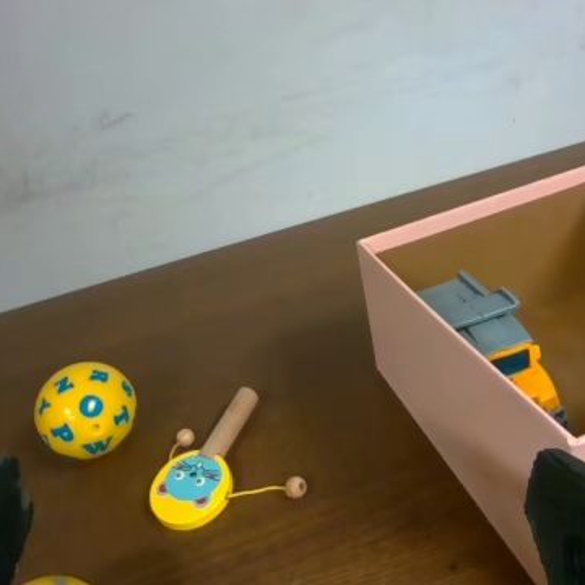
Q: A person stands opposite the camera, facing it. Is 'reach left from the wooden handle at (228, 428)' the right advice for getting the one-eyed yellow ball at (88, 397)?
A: no
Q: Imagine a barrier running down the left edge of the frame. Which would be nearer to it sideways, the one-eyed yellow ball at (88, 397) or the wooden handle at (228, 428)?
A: the one-eyed yellow ball
